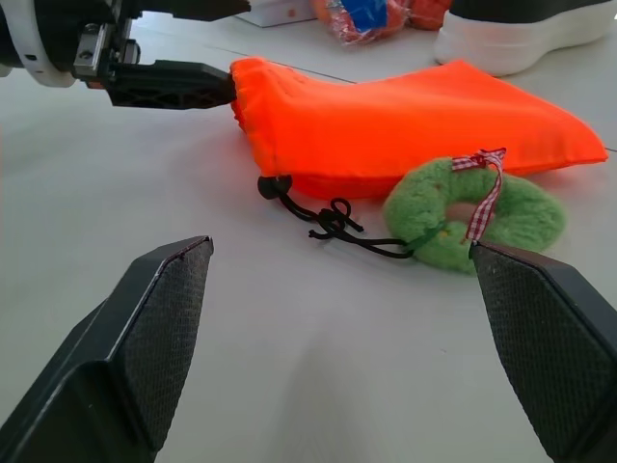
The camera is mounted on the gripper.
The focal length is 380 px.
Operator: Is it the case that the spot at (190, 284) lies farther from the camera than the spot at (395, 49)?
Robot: Nope
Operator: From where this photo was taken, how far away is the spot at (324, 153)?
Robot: 196 mm
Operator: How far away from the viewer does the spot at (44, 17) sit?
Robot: 188 mm
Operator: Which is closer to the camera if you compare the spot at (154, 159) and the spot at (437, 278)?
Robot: The spot at (437, 278)
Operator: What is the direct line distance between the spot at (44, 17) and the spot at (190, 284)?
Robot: 188 mm
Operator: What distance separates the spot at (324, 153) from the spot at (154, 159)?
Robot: 115 mm
